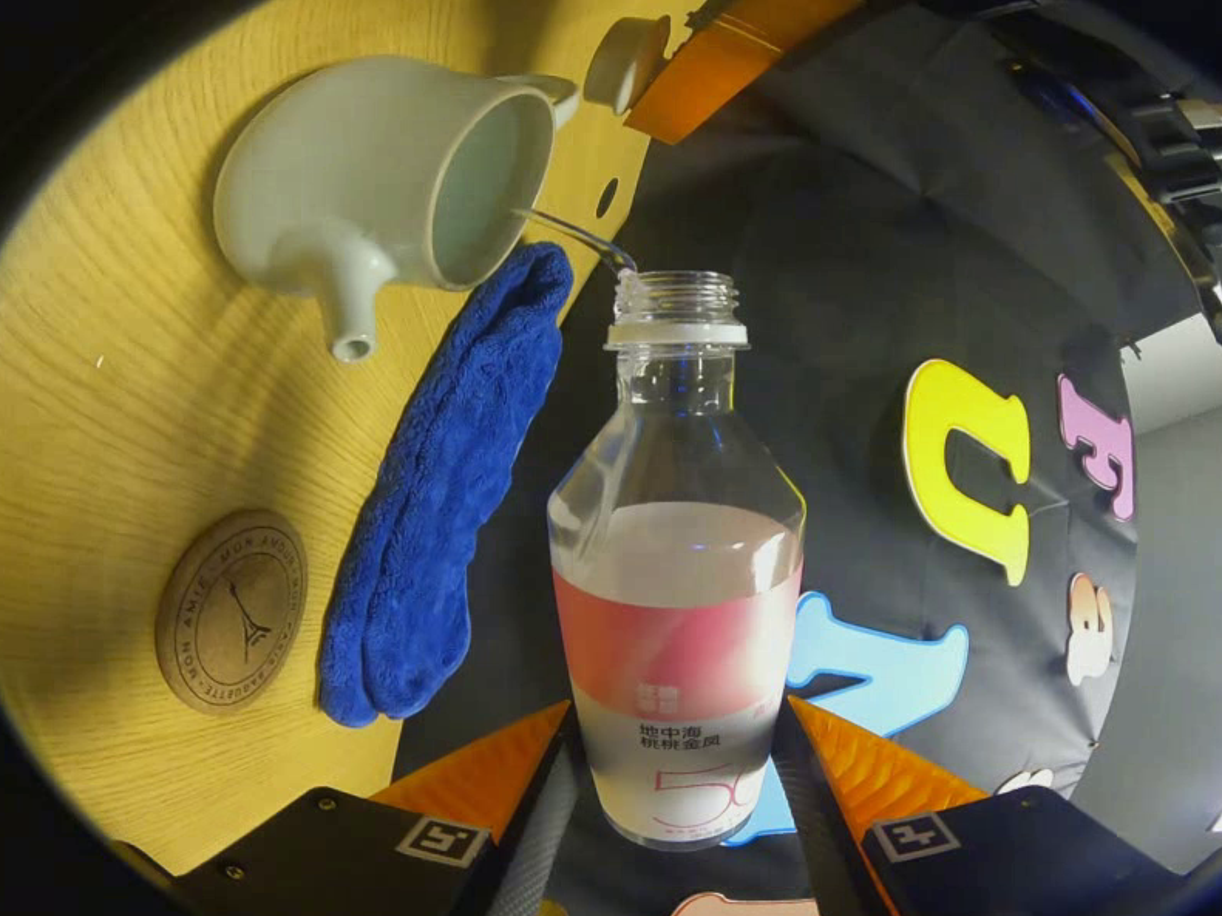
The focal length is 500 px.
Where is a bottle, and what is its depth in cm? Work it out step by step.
Pixel: (675, 504)
Opposite edges: (552, 558), (801, 563)
Size in pixels = √((801 - 552)² + (563 - 558)²) = 249 px
True size ≈ 5.0 cm
Distance = focal length × true size / size in pixels = 500 × 5.0 / 249 = 10.0 cm
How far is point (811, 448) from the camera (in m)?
0.55
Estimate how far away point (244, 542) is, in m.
0.13
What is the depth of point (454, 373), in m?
0.27
